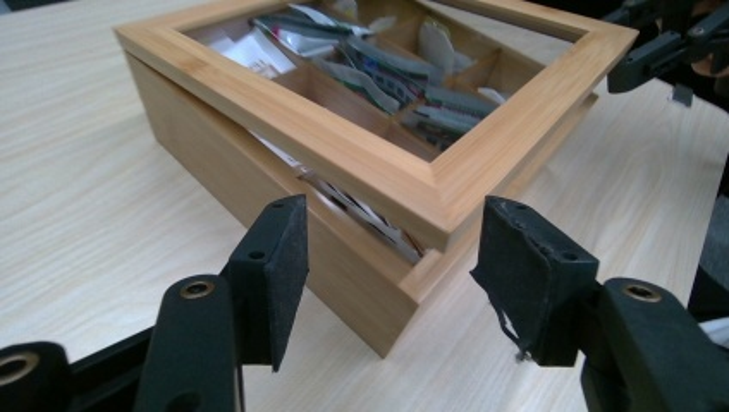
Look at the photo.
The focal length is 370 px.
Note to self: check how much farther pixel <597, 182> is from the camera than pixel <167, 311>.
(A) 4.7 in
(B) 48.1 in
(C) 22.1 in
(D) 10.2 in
D
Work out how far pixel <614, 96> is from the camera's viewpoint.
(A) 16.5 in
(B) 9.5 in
A
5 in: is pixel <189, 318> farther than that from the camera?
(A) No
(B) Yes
A
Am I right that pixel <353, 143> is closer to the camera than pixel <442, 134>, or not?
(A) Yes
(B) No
A
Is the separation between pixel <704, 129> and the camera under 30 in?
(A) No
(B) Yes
B
